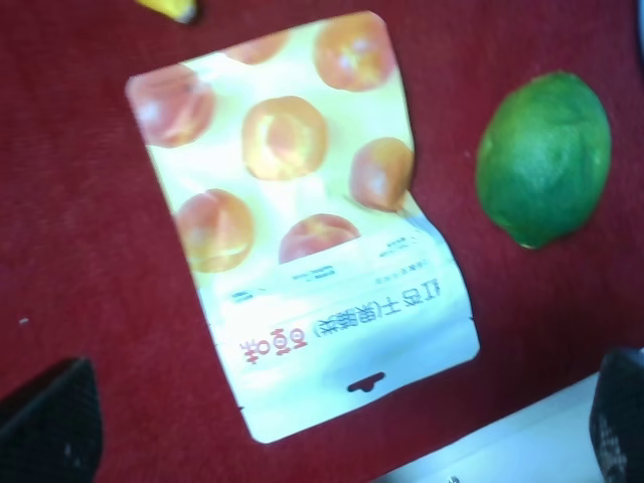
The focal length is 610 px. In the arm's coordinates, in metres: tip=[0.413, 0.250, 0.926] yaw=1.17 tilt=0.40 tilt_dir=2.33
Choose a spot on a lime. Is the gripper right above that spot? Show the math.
Lime: at (544, 150)
Where the gripper would land: (271, 290)
Offset right in the image ≈ 0.125 m
Offset up in the image ≈ 0.067 m
Image right, in the arm's axes = (cos(yaw), sin(yaw)) = (cos(1.17), sin(1.17)) = (0.390, 0.921)
Image up, in the arm's axes = (-sin(yaw), cos(yaw)) = (-0.921, 0.390)
Move = offset right · image right + offset up · image up = 0.125 · (0.390, 0.921) + 0.067 · (-0.921, 0.390) = (-0.013, 0.141) m
Target = tip + move = (0.413, 0.250) + (-0.013, 0.141) = (0.400, 0.391) m
Distance to move = √((-0.013)² + 0.141²) = 0.142 m
Lined up (within 0.02 m)? 0.142 ≥ 0.02, so no
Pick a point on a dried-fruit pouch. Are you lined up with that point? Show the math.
Dried-fruit pouch: at (332, 289)
Where the gripper would land: (271, 290)
Offset right in the image ≈ 0.031 m
Offset up in the image ≈ 0.000 m
Image right, in the arm's axes = (cos(yaw), sin(yaw)) = (cos(1.17), sin(1.17)) = (0.390, 0.921)
Image up, in the arm's axes = (-sin(yaw), cos(yaw)) = (-0.921, 0.390)
Move = offset right · image right + offset up · image up = 0.031 · (0.390, 0.921) + 0.000 · (-0.921, 0.390) = (0.012, 0.029) m
Target = tip + move = (0.413, 0.250) + (0.012, 0.029) = (0.425, 0.279) m
Distance to move = √(0.012² + 0.029²) = 0.031 m
Lined up (within 0.02 m)? 0.031 ≥ 0.02, so no
